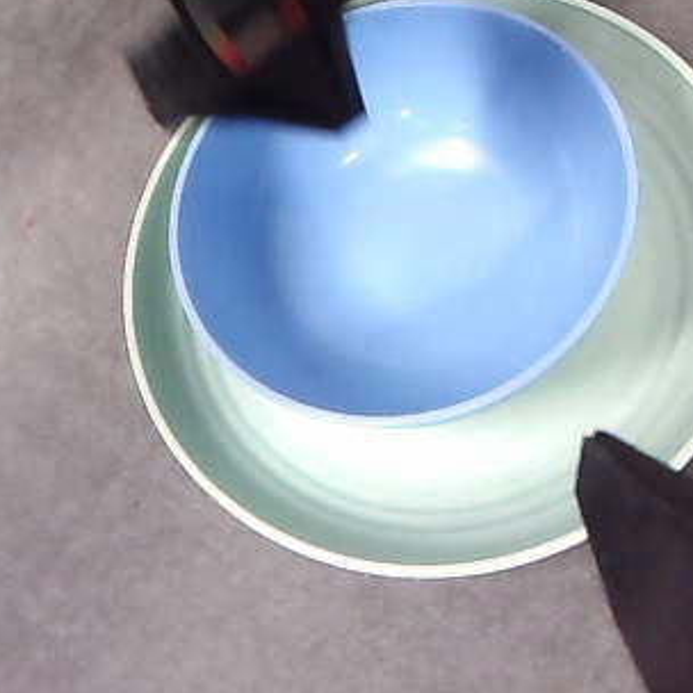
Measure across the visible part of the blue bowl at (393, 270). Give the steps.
Real size ≈ 13.1 cm
Edges: (229, 357), (599, 75)
Apparent size = sqrt((599 - 229)^2 + (357 - 75)^2) = 465 px
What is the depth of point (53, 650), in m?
0.340
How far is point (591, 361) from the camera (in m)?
0.314
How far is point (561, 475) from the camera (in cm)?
29.7
